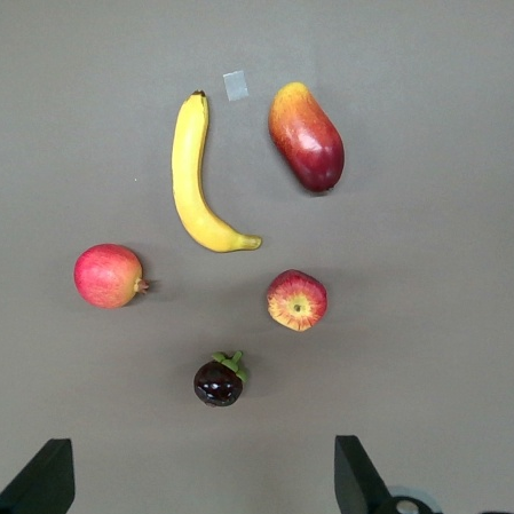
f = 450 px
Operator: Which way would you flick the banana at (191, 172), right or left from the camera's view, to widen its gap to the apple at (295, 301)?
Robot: Left
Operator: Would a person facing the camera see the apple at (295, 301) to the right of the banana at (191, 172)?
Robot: No
